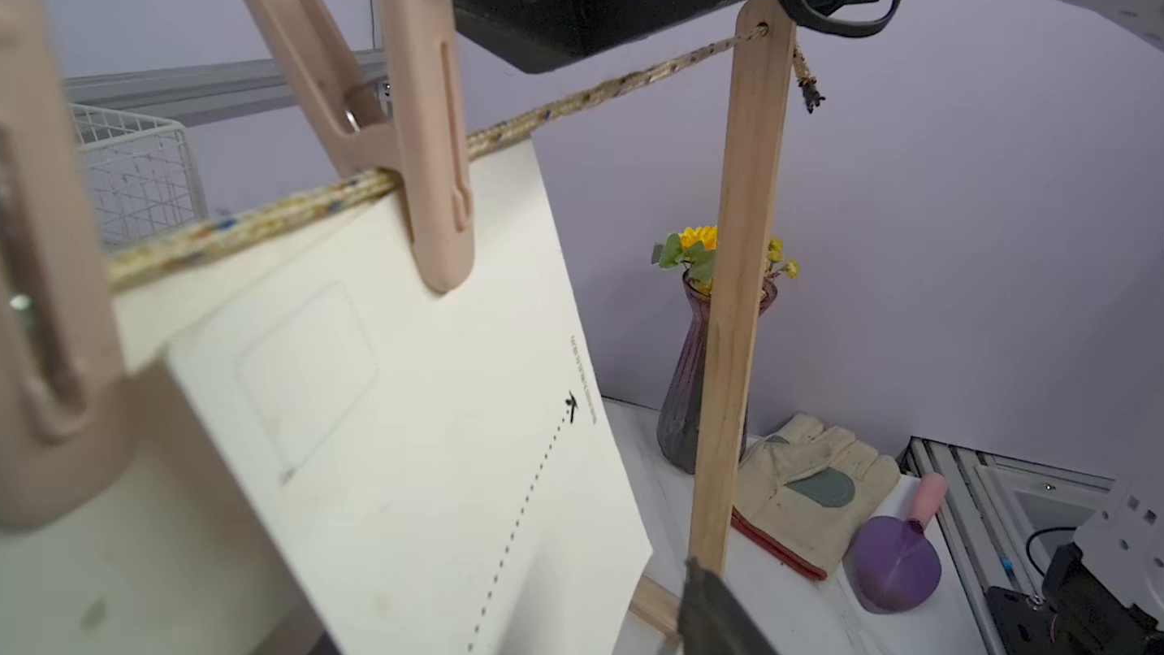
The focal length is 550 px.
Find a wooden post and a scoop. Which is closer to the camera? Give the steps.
Wooden post: pixel (759, 72), depth ≈ 28.4 cm
Scoop: pixel (895, 564), depth ≈ 52.1 cm
Depths: 28.4 < 52.1
Closer: wooden post
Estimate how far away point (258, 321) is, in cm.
6.5
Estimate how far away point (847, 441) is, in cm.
68.7
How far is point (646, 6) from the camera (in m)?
0.16
